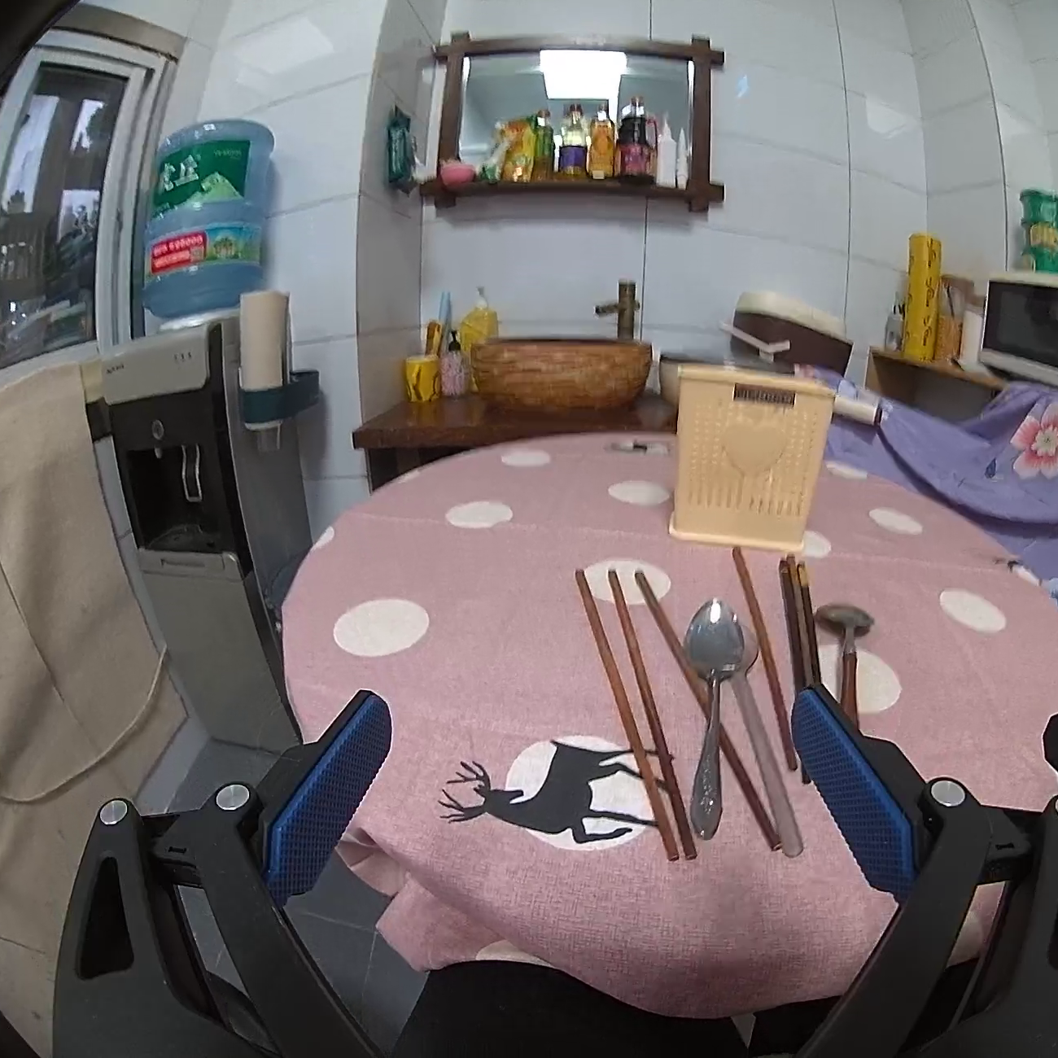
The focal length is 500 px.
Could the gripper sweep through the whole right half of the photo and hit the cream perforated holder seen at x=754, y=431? yes
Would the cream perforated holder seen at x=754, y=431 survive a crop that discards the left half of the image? yes
